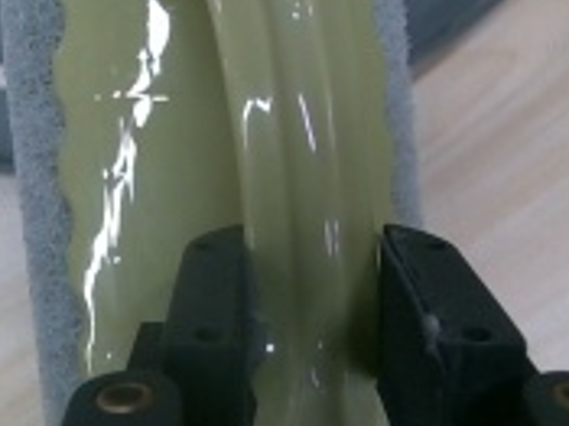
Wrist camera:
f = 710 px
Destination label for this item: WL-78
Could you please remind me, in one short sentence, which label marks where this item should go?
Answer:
The item should go to the place labelled WL-78.
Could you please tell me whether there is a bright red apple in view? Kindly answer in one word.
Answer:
No
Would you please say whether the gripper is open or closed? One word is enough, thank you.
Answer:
Open
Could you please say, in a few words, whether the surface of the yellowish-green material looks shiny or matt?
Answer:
Shiny, with bright reflections
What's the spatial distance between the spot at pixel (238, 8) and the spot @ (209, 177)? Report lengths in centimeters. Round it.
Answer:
4 cm
